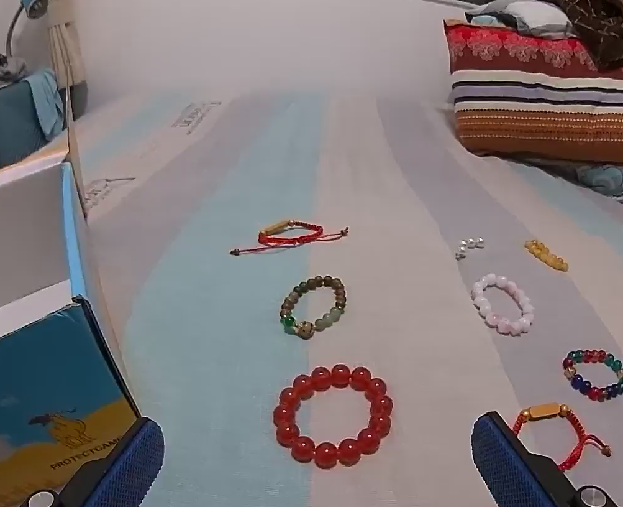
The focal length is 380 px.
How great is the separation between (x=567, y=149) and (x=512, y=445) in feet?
2.99

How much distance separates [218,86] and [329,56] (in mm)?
387

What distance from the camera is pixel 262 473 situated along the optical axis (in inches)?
7.24

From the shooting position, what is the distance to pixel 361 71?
1.19m

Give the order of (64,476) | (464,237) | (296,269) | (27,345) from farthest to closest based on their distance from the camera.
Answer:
(464,237)
(296,269)
(64,476)
(27,345)

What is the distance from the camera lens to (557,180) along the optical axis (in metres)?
0.75

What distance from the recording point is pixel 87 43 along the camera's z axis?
1.09 metres

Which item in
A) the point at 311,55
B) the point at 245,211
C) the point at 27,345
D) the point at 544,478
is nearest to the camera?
the point at 544,478

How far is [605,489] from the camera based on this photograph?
15.5cm

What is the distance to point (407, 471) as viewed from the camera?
0.18 metres

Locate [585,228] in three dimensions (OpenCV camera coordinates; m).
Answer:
(0.440, -0.059, 0.503)

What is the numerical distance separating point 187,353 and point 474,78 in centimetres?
91.9

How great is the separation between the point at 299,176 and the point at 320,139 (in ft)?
0.85

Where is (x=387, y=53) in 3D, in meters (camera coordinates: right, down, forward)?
(0.251, -0.691, 1.158)

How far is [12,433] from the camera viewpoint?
13.0 centimetres

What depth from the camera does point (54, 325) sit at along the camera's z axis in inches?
5.05

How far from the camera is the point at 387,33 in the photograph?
112.5 centimetres

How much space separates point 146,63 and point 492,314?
1.36m

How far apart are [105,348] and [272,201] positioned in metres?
0.38

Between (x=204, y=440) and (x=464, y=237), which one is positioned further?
(x=464, y=237)

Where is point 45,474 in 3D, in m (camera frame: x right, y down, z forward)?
(-0.155, 0.117, 0.150)

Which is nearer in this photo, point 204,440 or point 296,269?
point 204,440

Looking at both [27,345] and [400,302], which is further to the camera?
[400,302]
